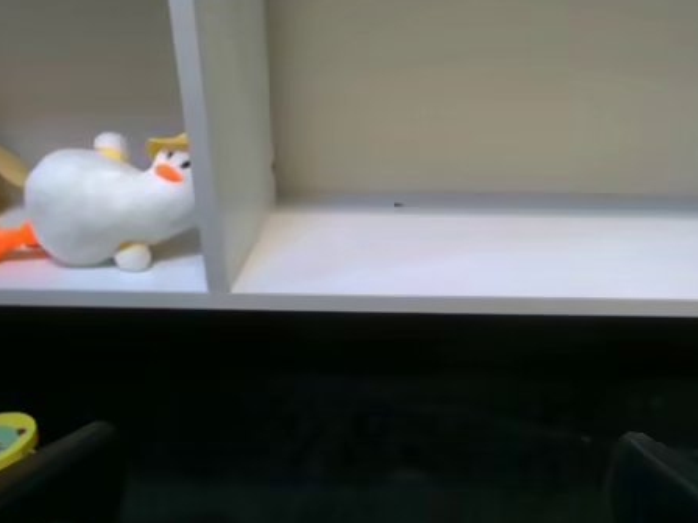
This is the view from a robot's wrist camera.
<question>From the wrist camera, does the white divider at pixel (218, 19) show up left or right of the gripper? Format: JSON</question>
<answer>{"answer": "left"}</answer>
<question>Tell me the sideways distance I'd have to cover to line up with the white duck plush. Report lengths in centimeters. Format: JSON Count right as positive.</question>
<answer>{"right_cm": -15.7}</answer>
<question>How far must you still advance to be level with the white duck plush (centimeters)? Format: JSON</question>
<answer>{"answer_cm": 20.8}</answer>
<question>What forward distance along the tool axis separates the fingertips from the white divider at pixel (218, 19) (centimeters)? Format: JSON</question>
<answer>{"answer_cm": 25.1}</answer>
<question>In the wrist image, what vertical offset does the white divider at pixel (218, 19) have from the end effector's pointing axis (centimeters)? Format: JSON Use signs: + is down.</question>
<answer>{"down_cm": -6.7}</answer>
